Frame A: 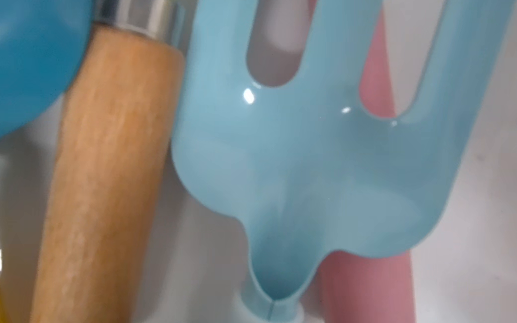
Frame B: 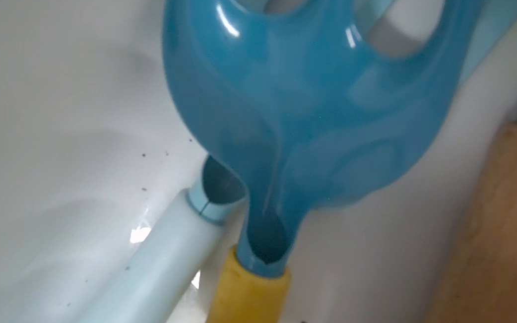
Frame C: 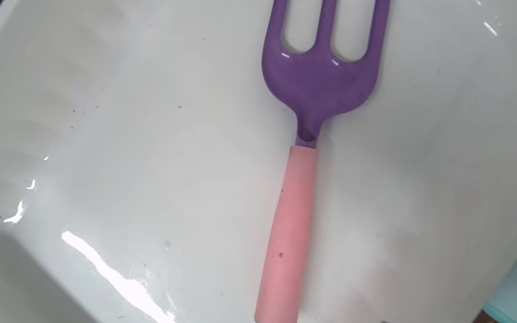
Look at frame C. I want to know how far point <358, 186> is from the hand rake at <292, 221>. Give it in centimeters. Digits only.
5.0

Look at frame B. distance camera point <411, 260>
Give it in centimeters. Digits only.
10.0

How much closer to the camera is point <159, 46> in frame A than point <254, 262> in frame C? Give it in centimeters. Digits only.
15.0

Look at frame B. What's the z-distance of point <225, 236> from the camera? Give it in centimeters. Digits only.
10.3

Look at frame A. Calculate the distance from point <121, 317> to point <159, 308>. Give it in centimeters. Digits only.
2.6

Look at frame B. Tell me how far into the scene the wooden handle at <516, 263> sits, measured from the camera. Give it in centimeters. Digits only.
7.7

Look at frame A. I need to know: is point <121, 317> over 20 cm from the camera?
No.

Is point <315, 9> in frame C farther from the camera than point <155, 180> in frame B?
Yes.

